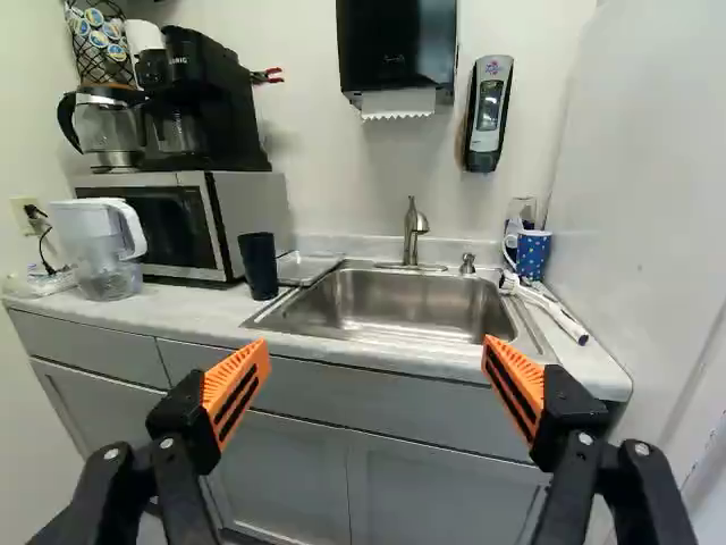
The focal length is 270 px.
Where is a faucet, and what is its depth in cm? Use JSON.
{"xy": [411, 236], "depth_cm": 89.6}
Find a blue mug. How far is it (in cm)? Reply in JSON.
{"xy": [532, 253], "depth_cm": 78.8}
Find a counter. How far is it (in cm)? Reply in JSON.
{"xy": [182, 318], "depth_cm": 63.5}
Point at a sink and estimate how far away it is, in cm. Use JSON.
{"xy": [398, 305], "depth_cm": 95.6}
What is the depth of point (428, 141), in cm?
91.1
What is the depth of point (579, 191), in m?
0.647
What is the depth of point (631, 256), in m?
0.442
